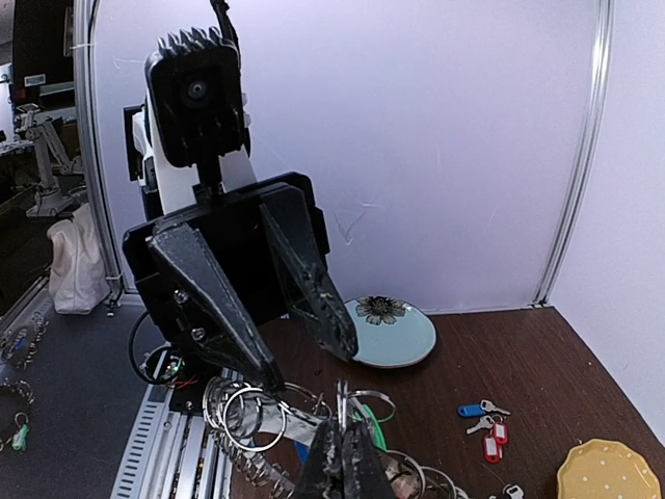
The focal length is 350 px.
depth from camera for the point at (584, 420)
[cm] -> About 44.4 cm
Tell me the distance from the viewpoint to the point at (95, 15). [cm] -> About 43.7 cm
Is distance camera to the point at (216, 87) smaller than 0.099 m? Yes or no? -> No
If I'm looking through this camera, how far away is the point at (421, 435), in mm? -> About 451 mm
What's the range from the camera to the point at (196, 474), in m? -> About 0.368 m
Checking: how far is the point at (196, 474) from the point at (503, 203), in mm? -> About 732 mm
